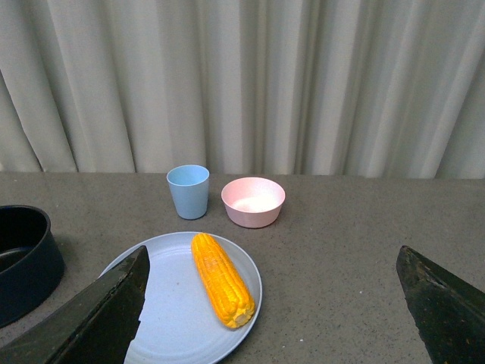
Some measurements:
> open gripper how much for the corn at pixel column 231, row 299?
0.044 meters
